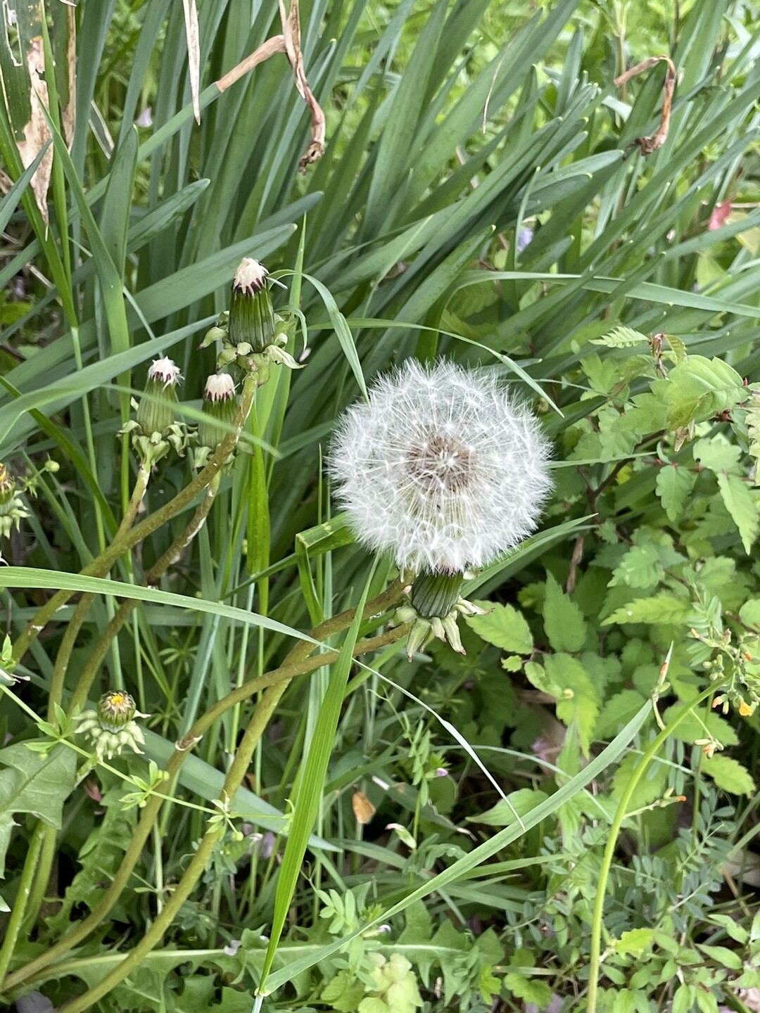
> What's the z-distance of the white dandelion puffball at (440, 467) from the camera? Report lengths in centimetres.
Close to 22.3cm.
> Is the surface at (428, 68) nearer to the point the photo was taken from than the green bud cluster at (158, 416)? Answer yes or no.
No.
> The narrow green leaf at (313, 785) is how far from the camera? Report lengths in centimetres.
Depth: 21.9cm.
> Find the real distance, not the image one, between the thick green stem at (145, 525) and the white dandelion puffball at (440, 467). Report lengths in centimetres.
It comes to 6.5cm.
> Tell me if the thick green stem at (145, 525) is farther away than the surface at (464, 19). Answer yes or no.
No.
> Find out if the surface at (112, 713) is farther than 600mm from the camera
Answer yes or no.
No.
